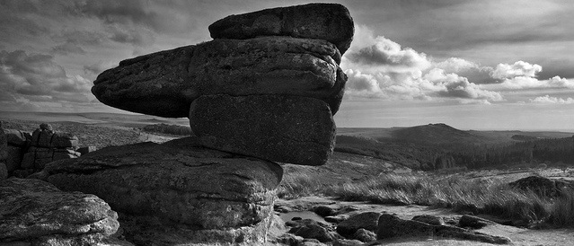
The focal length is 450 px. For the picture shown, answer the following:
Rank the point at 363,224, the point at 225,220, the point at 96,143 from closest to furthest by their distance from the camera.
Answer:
1. the point at 225,220
2. the point at 363,224
3. the point at 96,143

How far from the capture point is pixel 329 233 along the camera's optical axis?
13.6m

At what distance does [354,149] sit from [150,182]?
46962mm

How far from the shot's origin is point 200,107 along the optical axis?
1225 centimetres

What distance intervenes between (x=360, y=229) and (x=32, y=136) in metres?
22.3

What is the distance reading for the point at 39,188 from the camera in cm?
965

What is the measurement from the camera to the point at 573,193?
1475 centimetres

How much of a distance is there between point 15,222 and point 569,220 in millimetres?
14405

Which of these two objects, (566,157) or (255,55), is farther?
(566,157)

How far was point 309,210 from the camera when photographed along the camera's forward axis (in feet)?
63.4

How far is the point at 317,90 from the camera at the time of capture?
11.9 metres

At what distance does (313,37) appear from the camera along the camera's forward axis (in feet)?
40.8

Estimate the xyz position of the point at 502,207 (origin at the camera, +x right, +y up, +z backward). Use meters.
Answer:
(7.57, -2.98, -15.71)

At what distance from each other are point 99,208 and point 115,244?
729 millimetres

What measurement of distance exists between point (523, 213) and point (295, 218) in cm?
768

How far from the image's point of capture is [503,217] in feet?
50.4

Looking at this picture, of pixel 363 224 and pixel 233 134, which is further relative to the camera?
pixel 363 224

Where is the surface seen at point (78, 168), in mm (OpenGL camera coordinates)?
(-5137, -1118, -11031)

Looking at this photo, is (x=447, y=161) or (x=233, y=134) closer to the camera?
(x=233, y=134)

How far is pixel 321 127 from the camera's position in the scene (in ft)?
39.4

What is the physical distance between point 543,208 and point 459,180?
315 inches

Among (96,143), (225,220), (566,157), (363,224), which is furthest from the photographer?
(566,157)

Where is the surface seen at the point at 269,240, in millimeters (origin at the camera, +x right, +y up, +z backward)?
(-488, -3182, -12148)
